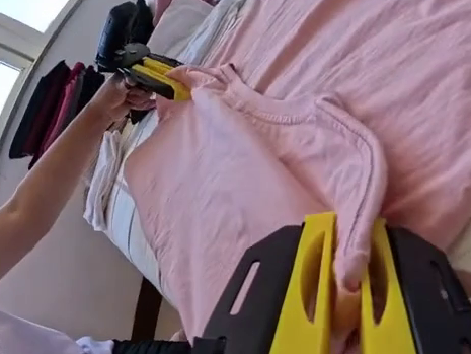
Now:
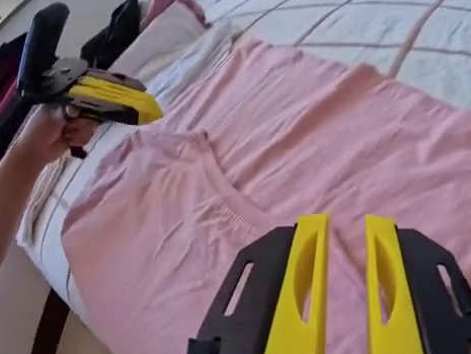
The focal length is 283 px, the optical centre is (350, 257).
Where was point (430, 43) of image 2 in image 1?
out of view
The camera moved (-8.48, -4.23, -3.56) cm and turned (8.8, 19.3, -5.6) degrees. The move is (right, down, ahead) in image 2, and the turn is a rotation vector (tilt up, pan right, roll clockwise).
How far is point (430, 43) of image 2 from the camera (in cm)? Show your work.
In image 1: out of view, so can't triangulate
Depth by eye: about 32.7 cm
